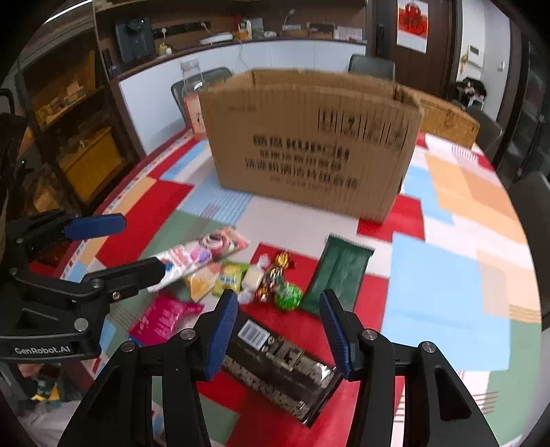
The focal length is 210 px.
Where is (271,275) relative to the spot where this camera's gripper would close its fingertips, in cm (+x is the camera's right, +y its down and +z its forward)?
(-0.7, 0.1, 7.0)

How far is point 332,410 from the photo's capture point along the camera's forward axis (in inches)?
5.10

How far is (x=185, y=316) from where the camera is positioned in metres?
0.177

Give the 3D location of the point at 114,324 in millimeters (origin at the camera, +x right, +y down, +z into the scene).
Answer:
(-195, 104, 181)

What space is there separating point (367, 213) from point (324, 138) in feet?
0.342

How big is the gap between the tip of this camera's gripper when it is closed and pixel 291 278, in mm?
83

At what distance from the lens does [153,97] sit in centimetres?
73.3

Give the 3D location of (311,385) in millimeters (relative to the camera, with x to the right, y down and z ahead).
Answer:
(26, 117, 135)

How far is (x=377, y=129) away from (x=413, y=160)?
0.847ft

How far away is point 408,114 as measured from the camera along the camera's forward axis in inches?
5.03

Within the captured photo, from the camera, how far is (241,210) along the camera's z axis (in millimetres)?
273

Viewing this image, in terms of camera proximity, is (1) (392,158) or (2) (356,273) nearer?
(1) (392,158)

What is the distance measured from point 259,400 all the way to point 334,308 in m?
0.120

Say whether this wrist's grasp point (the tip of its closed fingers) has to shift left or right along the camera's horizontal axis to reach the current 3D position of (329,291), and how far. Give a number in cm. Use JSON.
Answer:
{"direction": "right", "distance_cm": 2.8}

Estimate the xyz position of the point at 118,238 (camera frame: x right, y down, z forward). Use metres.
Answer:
(-0.247, 0.003, 0.259)

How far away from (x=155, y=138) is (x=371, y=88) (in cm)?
103.4

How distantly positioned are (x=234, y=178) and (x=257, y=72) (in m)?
0.183

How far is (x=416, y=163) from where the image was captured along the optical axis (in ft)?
1.072

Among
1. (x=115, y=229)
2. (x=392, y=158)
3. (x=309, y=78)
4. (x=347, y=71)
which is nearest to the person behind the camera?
(x=115, y=229)

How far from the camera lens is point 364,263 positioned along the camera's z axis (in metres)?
0.204

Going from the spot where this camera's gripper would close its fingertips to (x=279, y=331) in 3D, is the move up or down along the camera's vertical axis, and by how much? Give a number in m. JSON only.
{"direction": "down", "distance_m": 0.049}

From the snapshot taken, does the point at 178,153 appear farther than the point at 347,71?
No

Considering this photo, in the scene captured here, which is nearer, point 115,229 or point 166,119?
point 115,229

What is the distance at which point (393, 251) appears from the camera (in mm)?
219

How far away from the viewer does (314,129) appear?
176mm

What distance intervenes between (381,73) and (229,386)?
6.113ft

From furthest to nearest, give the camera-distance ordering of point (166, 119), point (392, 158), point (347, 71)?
1. point (347, 71)
2. point (166, 119)
3. point (392, 158)
